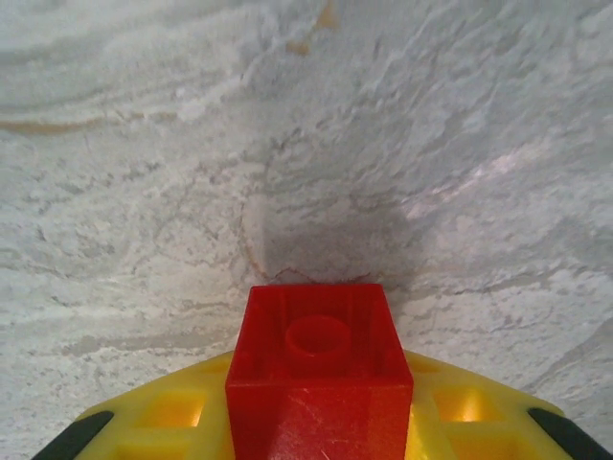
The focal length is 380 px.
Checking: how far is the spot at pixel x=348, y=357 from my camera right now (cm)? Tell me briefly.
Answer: 7.5 centimeters or so.
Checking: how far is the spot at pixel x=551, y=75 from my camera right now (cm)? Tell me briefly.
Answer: 7.9 centimeters or so.
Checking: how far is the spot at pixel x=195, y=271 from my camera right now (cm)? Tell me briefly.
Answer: 9.2 centimeters or so.
